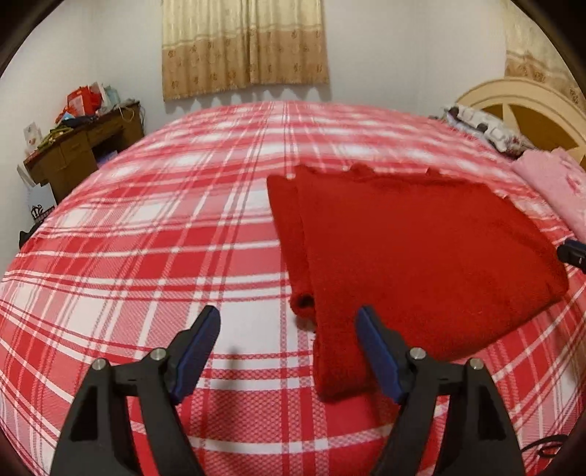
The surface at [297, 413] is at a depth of 0.10 m.
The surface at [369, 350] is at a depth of 0.09 m.
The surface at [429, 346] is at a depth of 0.11 m.
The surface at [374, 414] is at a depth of 0.10 m.
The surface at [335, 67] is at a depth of 1.46 m.
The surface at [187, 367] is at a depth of 0.07 m.
